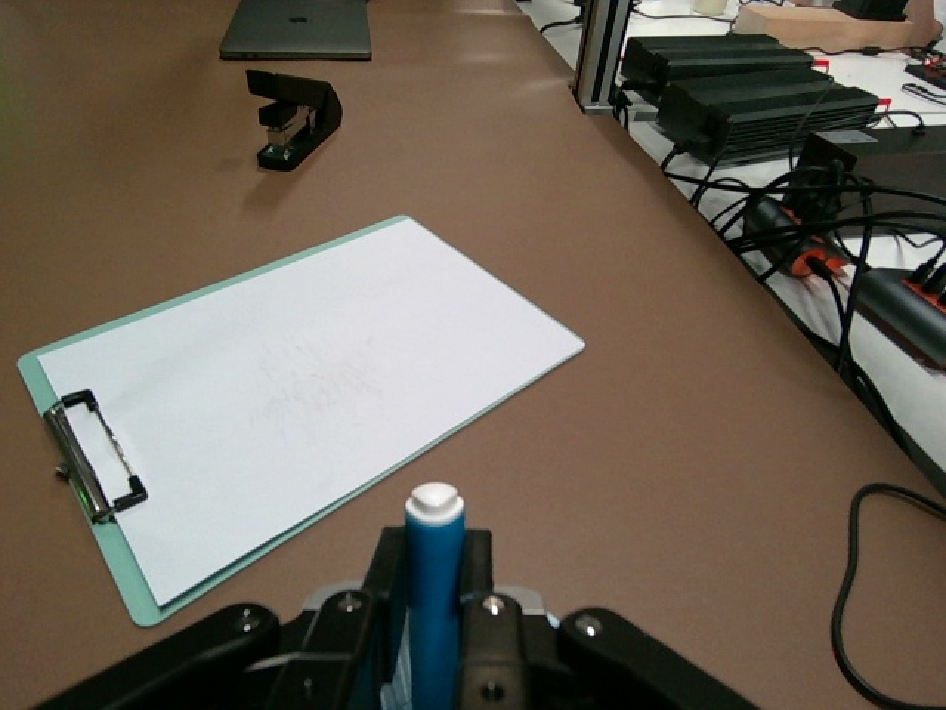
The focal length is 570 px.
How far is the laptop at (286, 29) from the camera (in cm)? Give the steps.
True size ≈ 21.0 cm
Edges: (228, 29), (368, 29)
Size in pixels = 368 - 228 = 140 px
Distance from the camera = focal length * true size / size in pixels = 570 * 21.0 / 140 = 85.5 cm
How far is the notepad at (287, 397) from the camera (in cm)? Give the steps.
True size ≈ 28.0 cm
Edges: (134, 468), (516, 292)
Size in pixels = sqrt((516 - 134)^2 + (468 - 292)^2) = 421 px
Distance from the camera = focal length * true size / size in pixels = 570 * 28.0 / 421 = 37.9 cm
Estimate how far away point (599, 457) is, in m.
0.340
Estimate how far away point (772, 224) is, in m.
0.520
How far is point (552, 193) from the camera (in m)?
0.573
